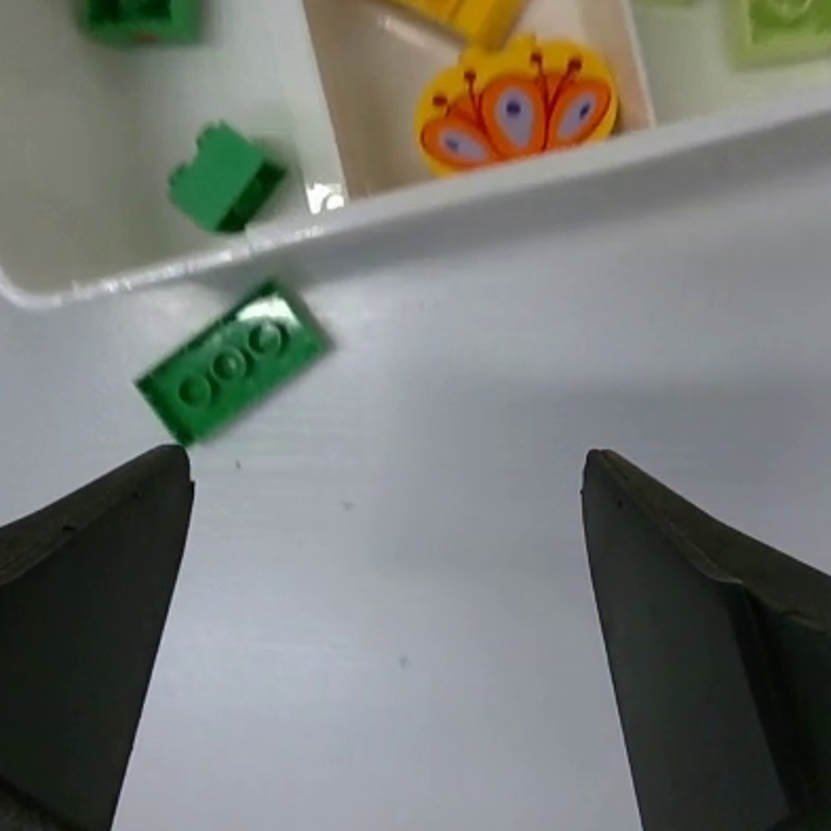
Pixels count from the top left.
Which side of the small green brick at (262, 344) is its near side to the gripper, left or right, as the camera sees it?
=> Right.
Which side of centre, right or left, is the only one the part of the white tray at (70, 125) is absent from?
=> Right.
